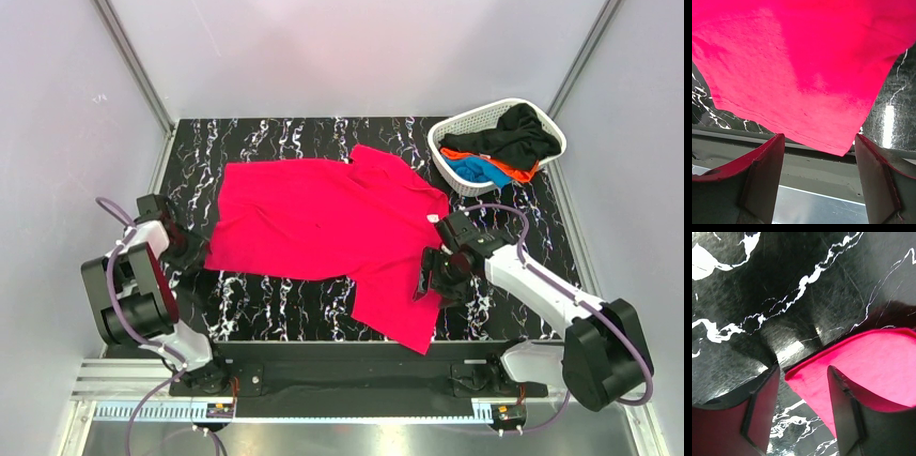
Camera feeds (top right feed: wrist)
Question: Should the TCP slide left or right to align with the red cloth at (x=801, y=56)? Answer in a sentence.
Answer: For alignment with the red cloth at (x=801, y=56), the direction of travel is left.

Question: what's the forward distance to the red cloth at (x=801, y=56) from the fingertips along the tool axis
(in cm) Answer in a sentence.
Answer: The gripper's remaining advance to be level with the red cloth at (x=801, y=56) is 6.3 cm.

